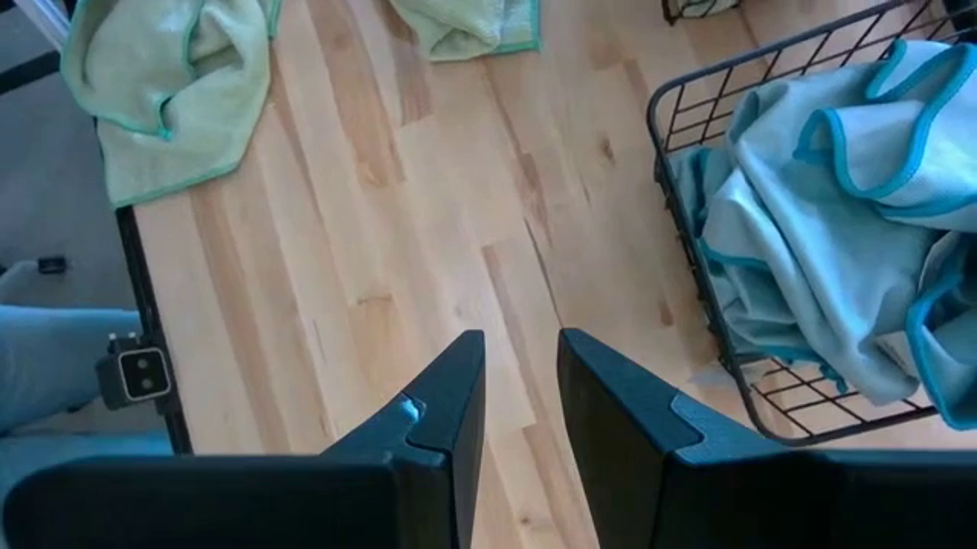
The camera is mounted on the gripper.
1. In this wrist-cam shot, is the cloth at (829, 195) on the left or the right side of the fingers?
right
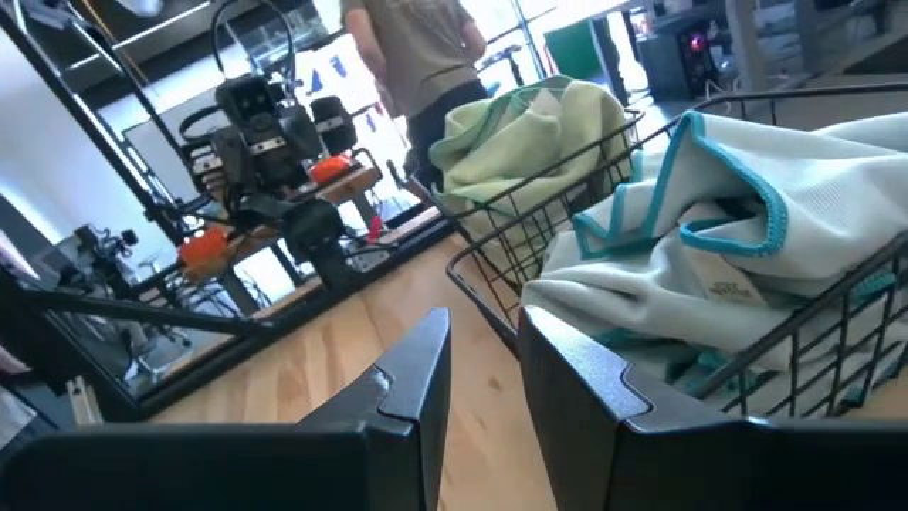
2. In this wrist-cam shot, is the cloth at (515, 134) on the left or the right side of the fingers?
right
